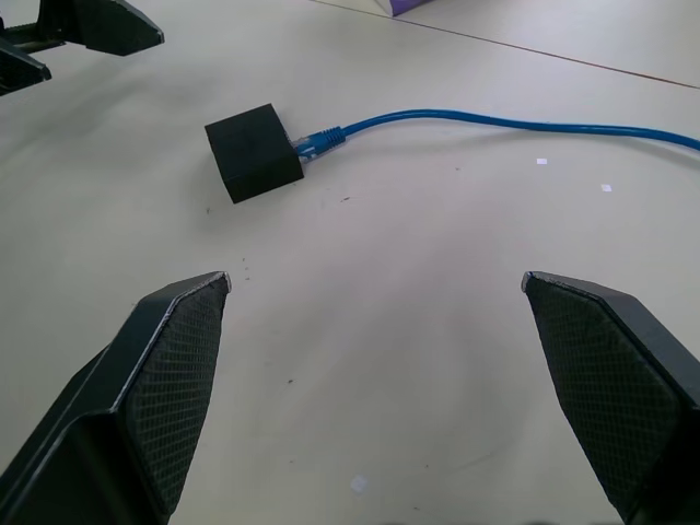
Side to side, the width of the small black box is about 4.2 centimetres.
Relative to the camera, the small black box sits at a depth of 23.8 centimetres.
